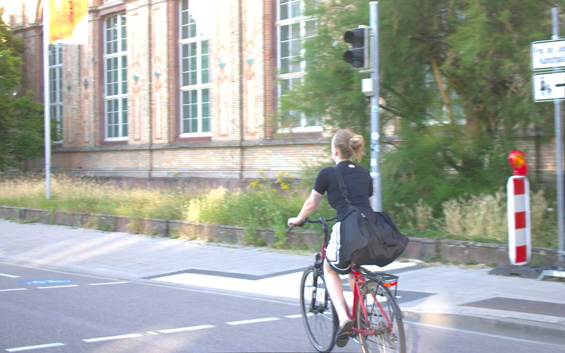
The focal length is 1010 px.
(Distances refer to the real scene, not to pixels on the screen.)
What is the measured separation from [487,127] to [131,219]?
7807 mm

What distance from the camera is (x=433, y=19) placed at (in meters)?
16.1

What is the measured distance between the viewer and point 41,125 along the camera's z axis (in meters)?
33.7

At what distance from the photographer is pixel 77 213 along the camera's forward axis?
22092 millimetres

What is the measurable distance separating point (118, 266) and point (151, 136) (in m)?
16.3

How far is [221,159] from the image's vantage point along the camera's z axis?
2821 cm

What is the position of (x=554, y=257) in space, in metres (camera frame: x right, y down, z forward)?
(3.25, 1.00, 11.96)

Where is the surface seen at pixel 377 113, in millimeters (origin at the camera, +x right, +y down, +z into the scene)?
(1534, -926, 15895)

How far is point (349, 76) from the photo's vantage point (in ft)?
51.7

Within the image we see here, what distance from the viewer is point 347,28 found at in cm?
1493

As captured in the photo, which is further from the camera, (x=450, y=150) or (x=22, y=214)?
(x=22, y=214)

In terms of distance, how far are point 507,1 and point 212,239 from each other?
6.68 meters

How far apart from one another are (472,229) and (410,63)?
318cm

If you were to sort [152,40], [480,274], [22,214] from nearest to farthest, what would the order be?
[480,274] → [22,214] → [152,40]

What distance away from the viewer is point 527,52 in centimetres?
1340

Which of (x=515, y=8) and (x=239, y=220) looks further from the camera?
(x=239, y=220)

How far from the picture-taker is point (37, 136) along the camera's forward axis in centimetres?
3315

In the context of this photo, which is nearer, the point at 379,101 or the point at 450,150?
the point at 379,101

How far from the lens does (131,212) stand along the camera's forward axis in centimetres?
2033

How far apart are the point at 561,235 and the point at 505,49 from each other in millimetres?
2580

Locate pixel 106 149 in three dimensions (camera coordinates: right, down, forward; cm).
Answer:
(-581, -77, 3378)

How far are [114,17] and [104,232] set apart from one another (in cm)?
1569

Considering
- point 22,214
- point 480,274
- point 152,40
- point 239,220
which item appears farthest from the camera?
point 152,40
